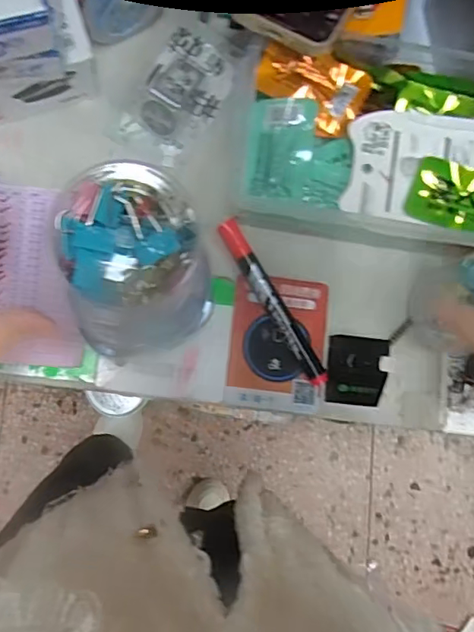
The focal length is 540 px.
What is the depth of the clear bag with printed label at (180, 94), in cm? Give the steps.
Edge pixels: (220, 34), (141, 153)
Physical span across the view ≈ 11.3 cm
Span in pixels = √((220 − 141)² + (153 − 34)²) = 143 px
Distance from the camera = focal length × physical span ÷ span in pixels = 540 × 11.3 ÷ 143 = 42.7 cm
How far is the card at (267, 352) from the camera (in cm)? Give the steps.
Edge pixels: (277, 276), (277, 411)
Physical span across the view ≈ 10.6 cm
Span in pixels = 411 − 276 = 135 px
Distance from the camera = focal length × physical span ÷ span in pixels = 540 × 10.6 ÷ 135 = 42.4 cm
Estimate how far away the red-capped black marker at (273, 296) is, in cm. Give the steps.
Edge pixels: (222, 222), (323, 383)
Physical span across the view ≈ 14.7 cm
Span in pixels = √((323 − 222)² + (383 − 222)²) = 190 px
Distance from the camera = focal length × physical span ÷ span in pixels = 540 × 14.7 ÷ 190 = 41.8 cm
